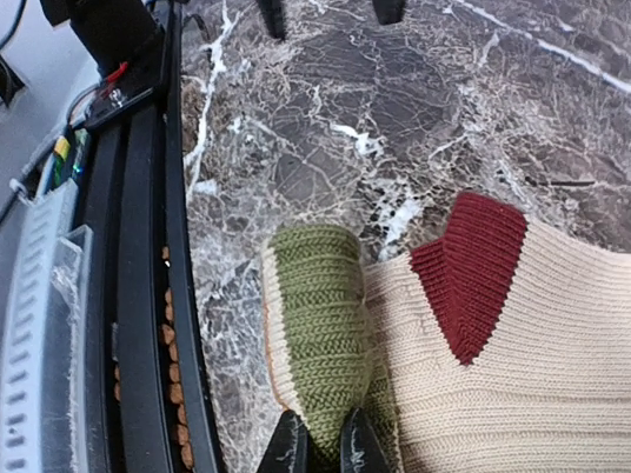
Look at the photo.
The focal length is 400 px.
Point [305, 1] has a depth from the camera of 0.268 m.
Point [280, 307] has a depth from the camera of 0.097 m.
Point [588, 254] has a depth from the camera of 0.102 m.
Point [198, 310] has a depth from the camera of 0.145 m.
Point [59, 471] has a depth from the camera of 0.118 m.
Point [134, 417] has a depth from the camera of 0.128 m.
